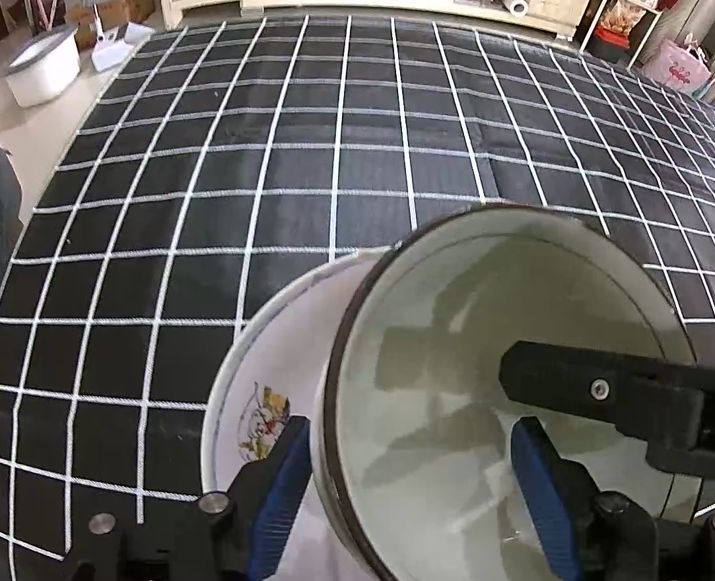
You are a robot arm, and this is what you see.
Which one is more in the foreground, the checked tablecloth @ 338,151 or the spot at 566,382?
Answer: the spot at 566,382
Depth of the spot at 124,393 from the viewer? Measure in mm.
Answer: ~184 mm
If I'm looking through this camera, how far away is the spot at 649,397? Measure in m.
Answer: ~0.064 m
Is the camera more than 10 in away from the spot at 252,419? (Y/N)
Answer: N
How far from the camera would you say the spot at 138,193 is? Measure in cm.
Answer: ~25.0 cm
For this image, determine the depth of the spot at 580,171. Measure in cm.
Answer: ~28.6 cm
